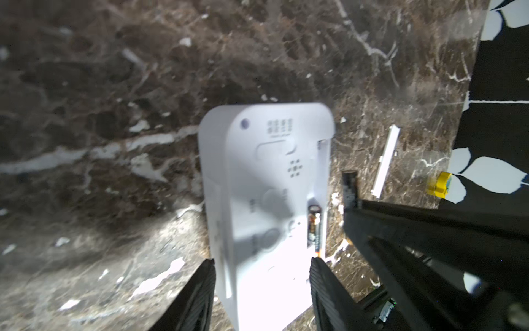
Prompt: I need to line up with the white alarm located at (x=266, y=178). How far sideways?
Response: About 4mm right, I think.

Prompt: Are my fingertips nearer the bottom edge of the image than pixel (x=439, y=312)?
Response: No.

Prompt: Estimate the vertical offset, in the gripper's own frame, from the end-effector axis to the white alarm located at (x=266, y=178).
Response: That's 37mm up, gripper frame.

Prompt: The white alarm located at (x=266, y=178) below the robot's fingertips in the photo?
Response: No.

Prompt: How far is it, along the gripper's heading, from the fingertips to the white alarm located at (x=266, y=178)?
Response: Looks like 20mm.

